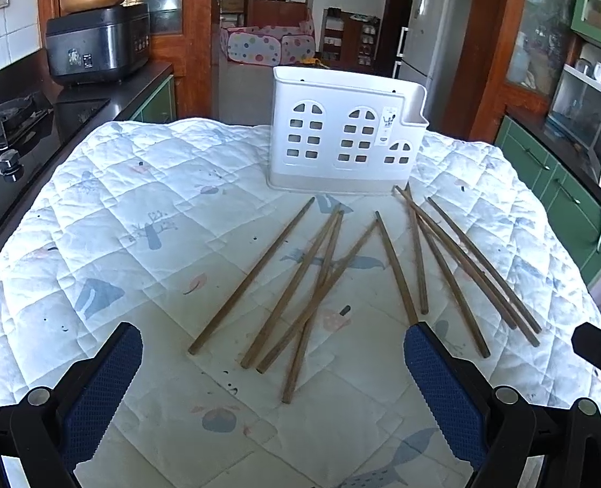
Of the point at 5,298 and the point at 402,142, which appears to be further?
the point at 402,142

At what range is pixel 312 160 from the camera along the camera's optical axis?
39.2 centimetres

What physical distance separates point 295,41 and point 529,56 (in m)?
3.195

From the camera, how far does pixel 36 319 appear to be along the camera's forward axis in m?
0.227

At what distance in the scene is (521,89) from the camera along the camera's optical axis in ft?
3.640

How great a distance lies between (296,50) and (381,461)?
428.1 cm

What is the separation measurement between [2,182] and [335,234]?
1.813ft

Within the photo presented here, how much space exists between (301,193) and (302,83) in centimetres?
14.2

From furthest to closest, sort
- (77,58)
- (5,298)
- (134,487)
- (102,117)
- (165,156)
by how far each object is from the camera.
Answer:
(77,58) → (102,117) → (165,156) → (5,298) → (134,487)

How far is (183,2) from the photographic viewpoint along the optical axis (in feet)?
2.698

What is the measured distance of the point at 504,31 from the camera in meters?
0.934

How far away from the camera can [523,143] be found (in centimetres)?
107.9

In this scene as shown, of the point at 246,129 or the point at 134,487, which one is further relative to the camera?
the point at 246,129

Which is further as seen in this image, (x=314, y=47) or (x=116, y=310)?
(x=314, y=47)

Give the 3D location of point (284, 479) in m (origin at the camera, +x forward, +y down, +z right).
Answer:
(0.184, 0.159, -0.007)

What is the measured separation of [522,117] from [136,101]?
4.556 ft

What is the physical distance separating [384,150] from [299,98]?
126mm

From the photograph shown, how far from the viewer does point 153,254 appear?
0.311m

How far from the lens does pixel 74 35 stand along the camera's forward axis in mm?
602

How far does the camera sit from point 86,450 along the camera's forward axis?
59mm

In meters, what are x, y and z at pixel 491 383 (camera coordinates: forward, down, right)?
(0.249, 0.128, 0.178)

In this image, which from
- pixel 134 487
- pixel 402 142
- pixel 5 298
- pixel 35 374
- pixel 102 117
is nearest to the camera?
pixel 134 487

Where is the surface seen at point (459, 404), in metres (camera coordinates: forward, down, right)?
(0.072, 0.041, 0.042)
